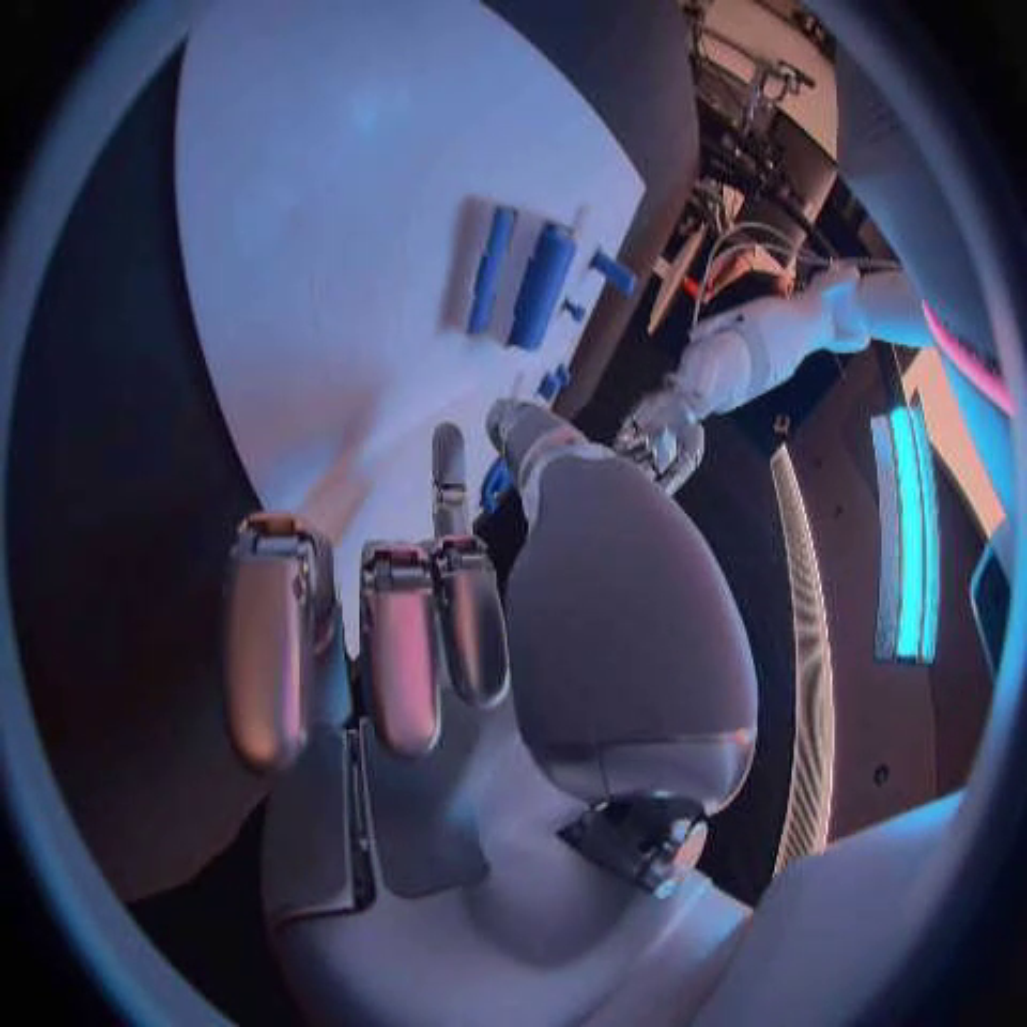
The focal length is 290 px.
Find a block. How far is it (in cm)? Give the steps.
Pixel: (538, 285)
Edge pixels: (521, 348), (562, 226)
Size in the image = sqrt((562 - 521)^2 + (348 - 226)^2) = 129 px
Actual size: about 6.3 cm
Depth = focal length * actual size / size in the image = 290 * 6.3 / 129 = 14.2 cm
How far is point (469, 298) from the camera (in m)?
0.140
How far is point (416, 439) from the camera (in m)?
0.176
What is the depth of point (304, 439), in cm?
10.1
